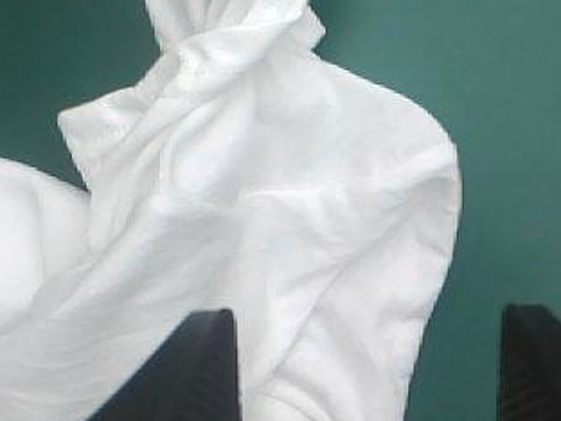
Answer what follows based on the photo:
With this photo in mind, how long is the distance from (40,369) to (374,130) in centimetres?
14.2

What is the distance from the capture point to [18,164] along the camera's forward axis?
1.058 feet

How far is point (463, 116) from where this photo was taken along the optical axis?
304mm

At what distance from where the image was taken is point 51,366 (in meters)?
0.32

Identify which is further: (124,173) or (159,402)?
(124,173)

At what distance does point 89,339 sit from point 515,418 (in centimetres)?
22.8

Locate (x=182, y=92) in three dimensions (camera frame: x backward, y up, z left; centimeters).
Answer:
(-28.1, 3.7, 3.1)

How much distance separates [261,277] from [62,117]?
8.8 cm

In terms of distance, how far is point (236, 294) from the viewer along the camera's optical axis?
12.27 inches

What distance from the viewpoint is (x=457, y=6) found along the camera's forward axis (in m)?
0.30

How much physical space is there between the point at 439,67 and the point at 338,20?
0.128 feet

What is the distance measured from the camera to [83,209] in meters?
0.32

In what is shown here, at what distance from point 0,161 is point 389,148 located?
0.14 m

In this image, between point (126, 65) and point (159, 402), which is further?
point (126, 65)

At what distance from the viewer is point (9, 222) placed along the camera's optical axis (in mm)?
323

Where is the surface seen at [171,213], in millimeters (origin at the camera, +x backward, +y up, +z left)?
(-299, -1, 36)

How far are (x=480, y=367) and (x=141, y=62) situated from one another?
6.28 inches

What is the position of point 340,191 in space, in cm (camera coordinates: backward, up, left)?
(-30.6, 0.6, -2.1)

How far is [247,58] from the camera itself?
0.908 feet

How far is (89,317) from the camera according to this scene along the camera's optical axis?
316mm
